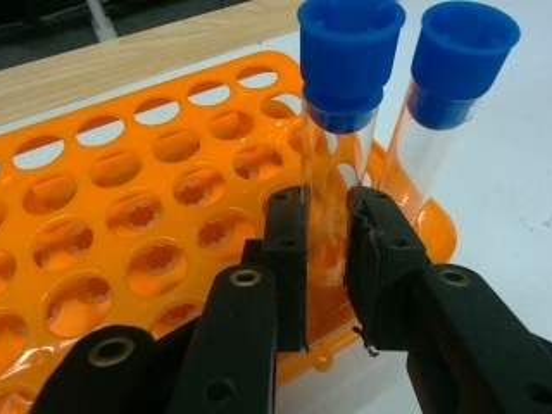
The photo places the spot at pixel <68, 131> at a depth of 15 centimeters.
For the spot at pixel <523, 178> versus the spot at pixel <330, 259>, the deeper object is the spot at pixel <523, 178>.
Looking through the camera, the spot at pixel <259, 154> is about 14 centimeters away.
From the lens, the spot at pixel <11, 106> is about 26 centimeters away.
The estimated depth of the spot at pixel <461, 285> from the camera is 7 centimeters.
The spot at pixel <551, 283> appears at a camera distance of 15 centimeters.
